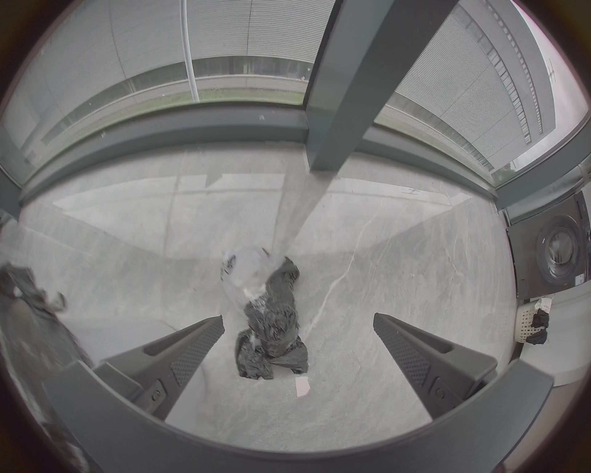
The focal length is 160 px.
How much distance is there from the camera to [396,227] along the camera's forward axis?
1.021ft

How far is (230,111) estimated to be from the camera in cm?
25.0

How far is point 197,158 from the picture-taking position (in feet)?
0.84

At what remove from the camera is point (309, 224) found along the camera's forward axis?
10.76 inches

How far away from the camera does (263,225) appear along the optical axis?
0.25m

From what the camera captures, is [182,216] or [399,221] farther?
[399,221]

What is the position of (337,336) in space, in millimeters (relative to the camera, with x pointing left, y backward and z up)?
(-67, -230, -159)

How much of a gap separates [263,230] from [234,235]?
4.7 centimetres

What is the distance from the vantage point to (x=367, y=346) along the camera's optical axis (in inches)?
9.08

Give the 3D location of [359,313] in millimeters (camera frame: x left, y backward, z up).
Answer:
(-110, -248, -129)

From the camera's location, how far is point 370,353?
0.23 m

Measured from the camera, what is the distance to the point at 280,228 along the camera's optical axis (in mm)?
260

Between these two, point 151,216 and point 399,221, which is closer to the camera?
point 151,216

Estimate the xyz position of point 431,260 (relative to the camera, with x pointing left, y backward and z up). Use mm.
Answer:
(-323, -310, -55)

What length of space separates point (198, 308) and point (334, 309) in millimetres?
211

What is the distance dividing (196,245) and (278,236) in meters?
0.13

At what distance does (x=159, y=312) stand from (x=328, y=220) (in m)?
0.32

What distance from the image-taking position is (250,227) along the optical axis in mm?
248

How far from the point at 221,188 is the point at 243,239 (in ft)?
0.32

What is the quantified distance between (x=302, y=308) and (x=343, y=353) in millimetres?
107
